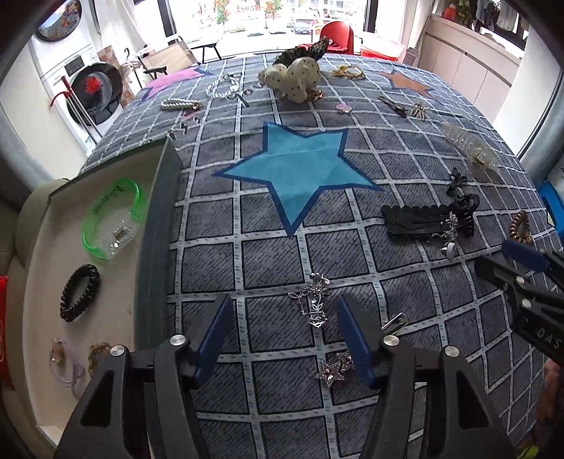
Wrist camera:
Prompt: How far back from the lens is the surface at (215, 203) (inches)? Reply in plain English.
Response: It's 6.3 in away.

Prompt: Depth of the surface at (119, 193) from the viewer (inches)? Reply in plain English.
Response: It's roughly 6.5 in from the lens.

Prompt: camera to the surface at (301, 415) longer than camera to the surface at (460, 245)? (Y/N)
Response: N

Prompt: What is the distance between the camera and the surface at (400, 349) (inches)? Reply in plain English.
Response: Its depth is about 2.6 in.

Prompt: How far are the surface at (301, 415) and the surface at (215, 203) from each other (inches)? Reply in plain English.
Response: approx 6.2 in

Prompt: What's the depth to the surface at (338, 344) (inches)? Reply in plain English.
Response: Approximately 4.5 in.

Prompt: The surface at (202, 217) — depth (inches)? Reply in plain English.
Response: I'd estimate 6.1 in.

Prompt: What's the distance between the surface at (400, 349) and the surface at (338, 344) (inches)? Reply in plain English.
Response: Somewhere around 2.0 in.

